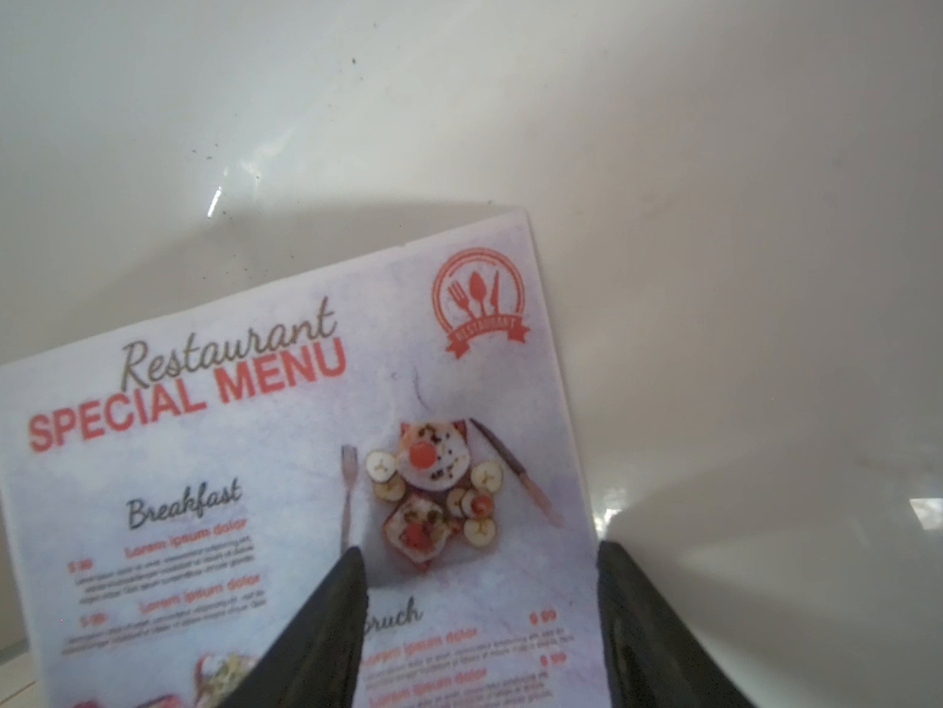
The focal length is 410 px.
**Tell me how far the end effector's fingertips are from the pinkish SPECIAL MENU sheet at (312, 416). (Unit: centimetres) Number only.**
5.3

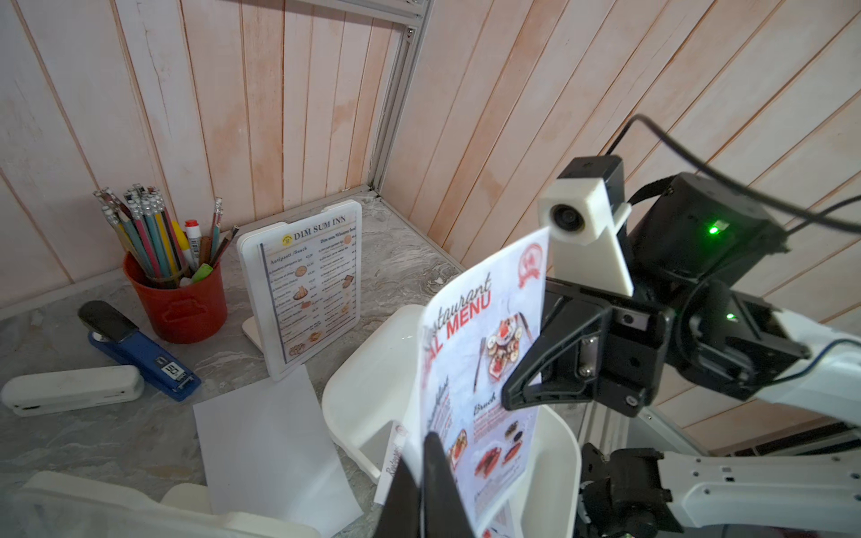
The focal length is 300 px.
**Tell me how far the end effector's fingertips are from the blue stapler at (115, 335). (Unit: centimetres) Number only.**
44.5

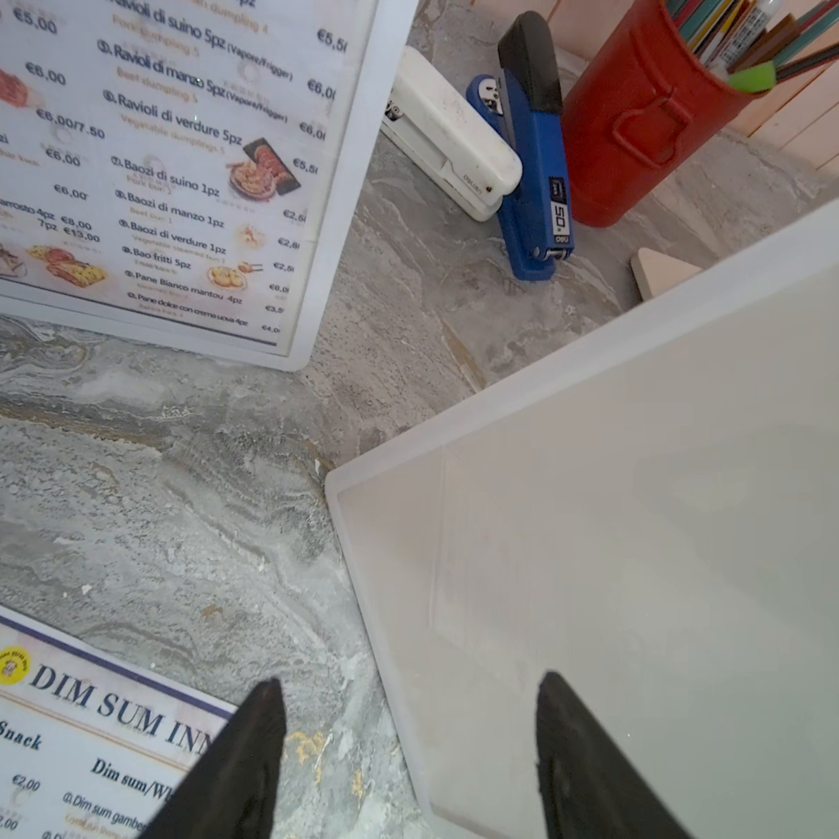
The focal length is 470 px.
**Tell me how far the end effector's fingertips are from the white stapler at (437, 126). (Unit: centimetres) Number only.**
29.3

